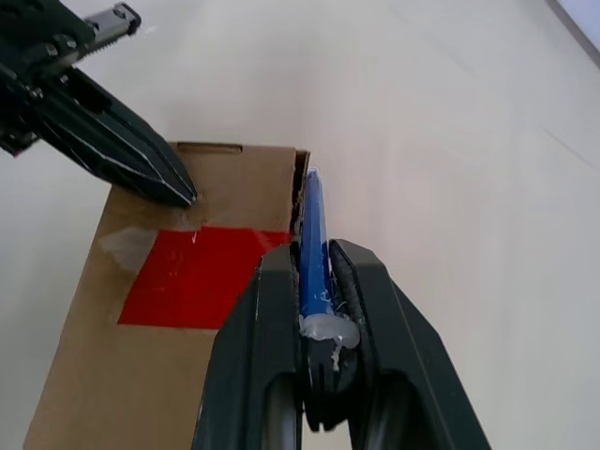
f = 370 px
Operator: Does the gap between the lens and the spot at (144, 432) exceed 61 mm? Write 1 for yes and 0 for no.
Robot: 1
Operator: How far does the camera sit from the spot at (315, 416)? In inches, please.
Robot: 2.4 in
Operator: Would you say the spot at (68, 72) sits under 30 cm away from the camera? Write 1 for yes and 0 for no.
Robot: 1
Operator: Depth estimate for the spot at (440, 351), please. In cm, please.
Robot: 6.1 cm
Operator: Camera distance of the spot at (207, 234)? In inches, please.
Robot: 6.0 in
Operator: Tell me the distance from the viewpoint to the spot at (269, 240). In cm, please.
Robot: 15.1 cm
